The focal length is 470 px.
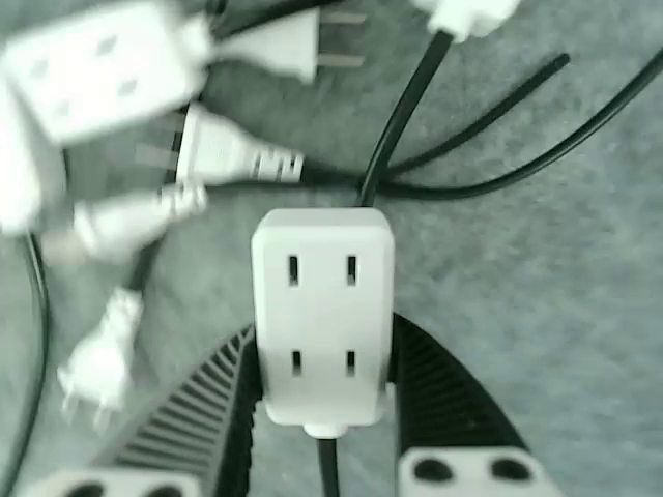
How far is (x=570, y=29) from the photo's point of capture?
0.146m

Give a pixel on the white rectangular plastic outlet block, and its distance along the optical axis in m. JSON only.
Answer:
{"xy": [322, 295], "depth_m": 0.101}

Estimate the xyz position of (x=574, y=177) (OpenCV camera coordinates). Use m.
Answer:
(0.081, -0.023, 0.155)

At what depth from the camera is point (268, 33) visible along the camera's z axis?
13.7 centimetres

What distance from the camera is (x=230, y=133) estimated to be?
0.493 ft

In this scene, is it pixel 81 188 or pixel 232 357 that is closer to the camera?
pixel 232 357

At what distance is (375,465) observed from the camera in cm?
17.8

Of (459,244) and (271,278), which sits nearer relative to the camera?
(271,278)

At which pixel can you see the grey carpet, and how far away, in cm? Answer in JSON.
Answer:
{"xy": [539, 291], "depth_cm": 16.3}

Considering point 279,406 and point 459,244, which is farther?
point 459,244

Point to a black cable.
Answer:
(334, 179)

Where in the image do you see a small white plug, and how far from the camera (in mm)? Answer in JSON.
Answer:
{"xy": [96, 364], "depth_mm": 159}

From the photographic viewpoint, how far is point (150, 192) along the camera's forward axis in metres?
0.159

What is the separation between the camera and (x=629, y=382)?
0.558ft

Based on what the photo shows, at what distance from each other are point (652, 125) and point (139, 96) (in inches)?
6.24

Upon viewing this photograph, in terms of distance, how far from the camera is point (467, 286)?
163mm

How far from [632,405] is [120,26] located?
0.208m

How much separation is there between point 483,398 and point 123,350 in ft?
0.397

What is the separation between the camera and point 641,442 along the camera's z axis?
175 millimetres

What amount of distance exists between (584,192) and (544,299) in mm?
39

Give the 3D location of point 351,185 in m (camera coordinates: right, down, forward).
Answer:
(0.007, -0.021, 0.155)
